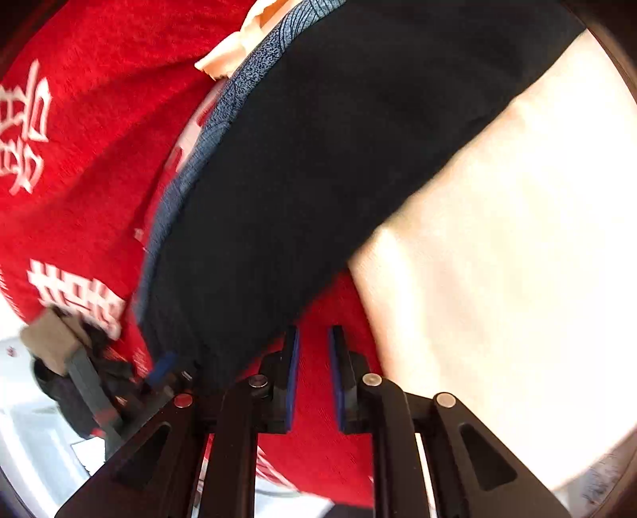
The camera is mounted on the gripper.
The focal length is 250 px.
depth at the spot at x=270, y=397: 7.6 centimetres.
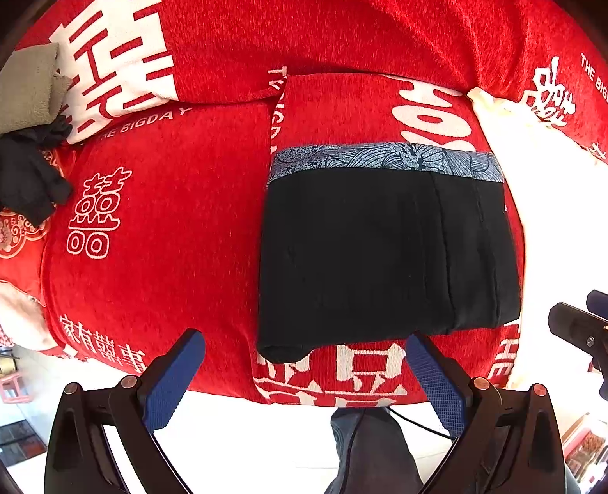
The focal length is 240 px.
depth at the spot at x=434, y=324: 18.6 centimetres.
